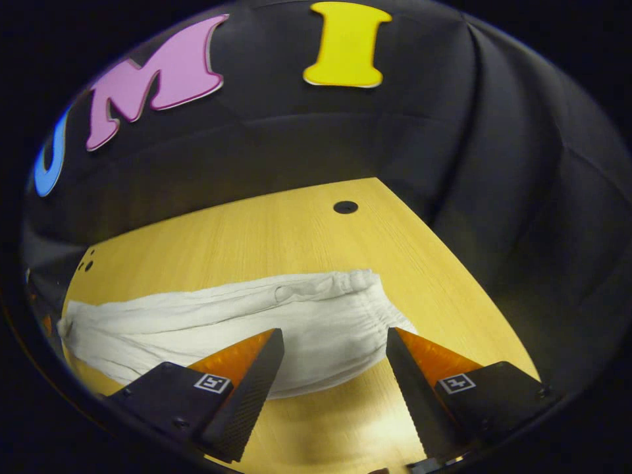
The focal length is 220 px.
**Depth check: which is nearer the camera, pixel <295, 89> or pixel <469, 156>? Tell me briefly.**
That would be pixel <295, 89>.

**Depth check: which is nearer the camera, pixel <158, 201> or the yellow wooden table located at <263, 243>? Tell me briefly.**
That would be the yellow wooden table located at <263, 243>.

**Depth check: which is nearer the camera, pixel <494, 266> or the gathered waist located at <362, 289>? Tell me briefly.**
That would be the gathered waist located at <362, 289>.

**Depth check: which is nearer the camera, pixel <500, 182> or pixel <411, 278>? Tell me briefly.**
That would be pixel <411, 278>.

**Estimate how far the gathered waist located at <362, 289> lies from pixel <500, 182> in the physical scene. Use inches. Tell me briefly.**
I get 17.9 in.

